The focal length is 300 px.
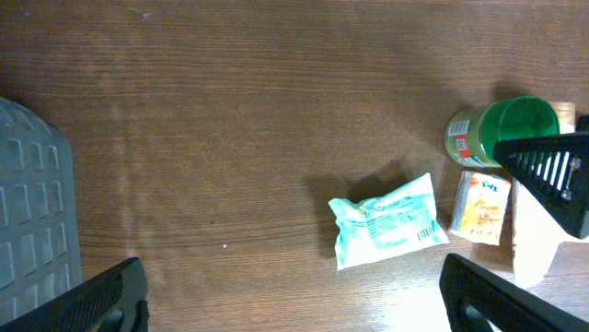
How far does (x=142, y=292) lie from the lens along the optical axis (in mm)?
94

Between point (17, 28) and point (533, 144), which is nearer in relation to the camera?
point (533, 144)

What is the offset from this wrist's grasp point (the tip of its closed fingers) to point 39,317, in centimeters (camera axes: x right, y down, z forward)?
(-5.0, -0.3, -3.6)

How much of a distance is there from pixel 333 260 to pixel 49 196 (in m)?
0.281

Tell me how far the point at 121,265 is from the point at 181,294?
26.9cm

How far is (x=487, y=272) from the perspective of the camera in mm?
81

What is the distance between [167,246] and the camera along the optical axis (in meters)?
0.317

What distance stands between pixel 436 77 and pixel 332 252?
0.241 metres

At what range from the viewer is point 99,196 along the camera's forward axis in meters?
0.308

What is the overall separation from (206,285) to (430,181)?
27.0 cm

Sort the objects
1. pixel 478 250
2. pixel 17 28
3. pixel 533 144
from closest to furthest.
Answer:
pixel 533 144
pixel 17 28
pixel 478 250

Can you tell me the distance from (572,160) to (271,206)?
0.252 meters

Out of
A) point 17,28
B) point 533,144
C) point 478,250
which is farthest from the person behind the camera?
point 478,250

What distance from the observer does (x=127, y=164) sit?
31.2cm

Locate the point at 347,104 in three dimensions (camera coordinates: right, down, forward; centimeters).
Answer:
(6.0, -7.1, 34.2)

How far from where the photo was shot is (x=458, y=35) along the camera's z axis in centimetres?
35.9

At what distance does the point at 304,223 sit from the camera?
0.336 metres

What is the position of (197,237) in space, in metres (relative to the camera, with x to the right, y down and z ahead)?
(-0.105, 0.076, 0.321)

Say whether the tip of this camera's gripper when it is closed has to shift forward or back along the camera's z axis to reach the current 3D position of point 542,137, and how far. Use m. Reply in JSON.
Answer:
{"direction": "forward", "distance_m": 0.109}

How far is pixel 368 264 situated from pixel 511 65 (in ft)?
0.994

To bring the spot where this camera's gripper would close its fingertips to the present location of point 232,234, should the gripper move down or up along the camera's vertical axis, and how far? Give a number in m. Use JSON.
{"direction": "down", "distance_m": 0.040}

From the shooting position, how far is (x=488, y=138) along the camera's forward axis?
0.924 feet

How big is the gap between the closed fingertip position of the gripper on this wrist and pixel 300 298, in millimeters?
267

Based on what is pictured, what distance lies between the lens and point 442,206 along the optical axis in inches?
14.07

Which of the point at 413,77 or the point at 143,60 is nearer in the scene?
the point at 143,60

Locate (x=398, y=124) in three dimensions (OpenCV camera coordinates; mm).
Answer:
(122, -50, 350)
